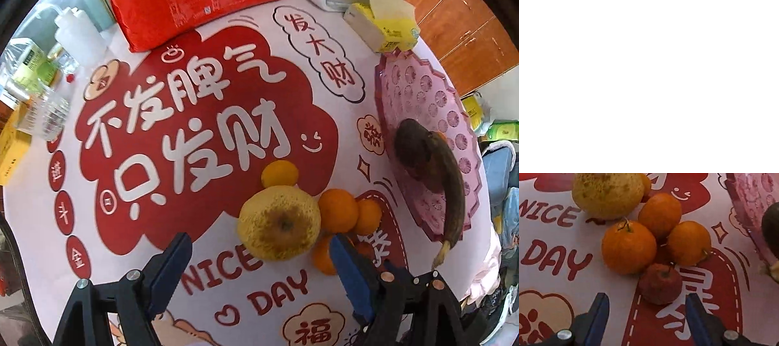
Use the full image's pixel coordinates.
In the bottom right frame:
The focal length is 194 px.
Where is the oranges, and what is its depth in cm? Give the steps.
Location: (629, 248)
Opposite edges: (601, 249), (656, 246)
Size in the image = sqrt((656 - 601)^2 + (249 - 246)^2) = 55 px
True size ≈ 4.4 cm
Distance from the camera = focal length * true size / size in the image = 194 * 4.4 / 55 = 15.5 cm
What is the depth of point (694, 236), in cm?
15.4
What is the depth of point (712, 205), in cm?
24.1
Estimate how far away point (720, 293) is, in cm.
16.2
